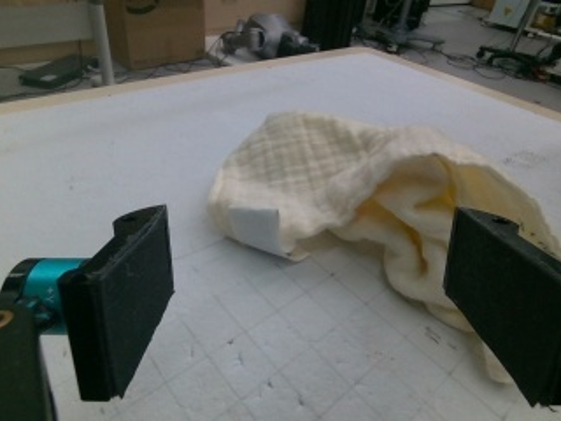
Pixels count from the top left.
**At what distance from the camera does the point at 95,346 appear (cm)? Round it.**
I'd estimate 7 centimeters.

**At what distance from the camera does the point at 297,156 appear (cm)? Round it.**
I'd estimate 23 centimeters.

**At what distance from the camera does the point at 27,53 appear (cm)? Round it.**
I'd estimate 198 centimeters.

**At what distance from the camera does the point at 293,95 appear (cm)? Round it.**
I'd estimate 41 centimeters.

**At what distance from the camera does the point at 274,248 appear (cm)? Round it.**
I'd estimate 20 centimeters.

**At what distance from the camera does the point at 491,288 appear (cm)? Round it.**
I'd estimate 8 centimeters.

